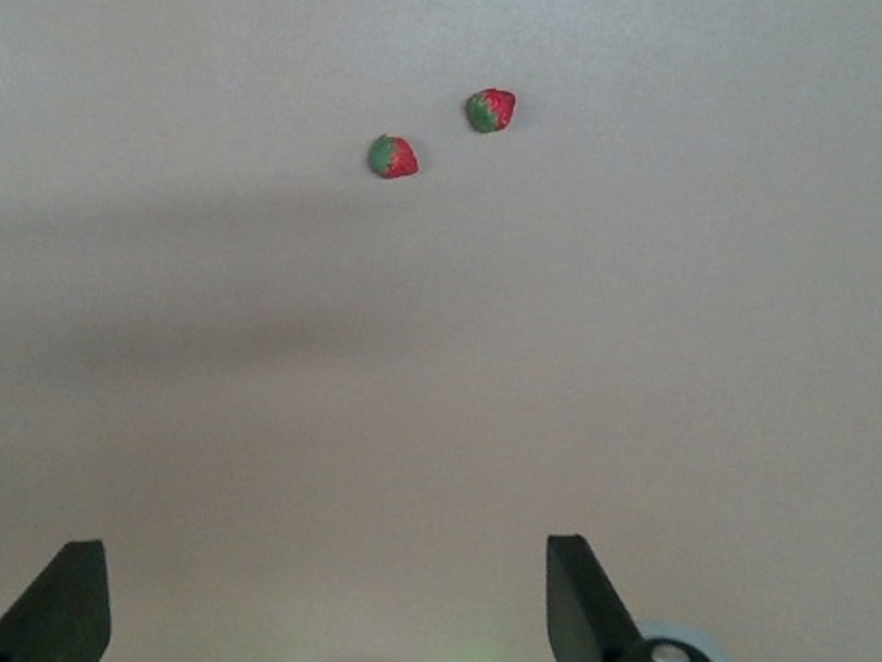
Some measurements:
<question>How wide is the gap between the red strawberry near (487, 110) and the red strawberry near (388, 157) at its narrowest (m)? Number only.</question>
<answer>0.049</answer>
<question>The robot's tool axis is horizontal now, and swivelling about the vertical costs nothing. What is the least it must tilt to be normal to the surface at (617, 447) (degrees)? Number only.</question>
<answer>90</answer>
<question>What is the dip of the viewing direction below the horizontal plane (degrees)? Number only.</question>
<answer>72</answer>
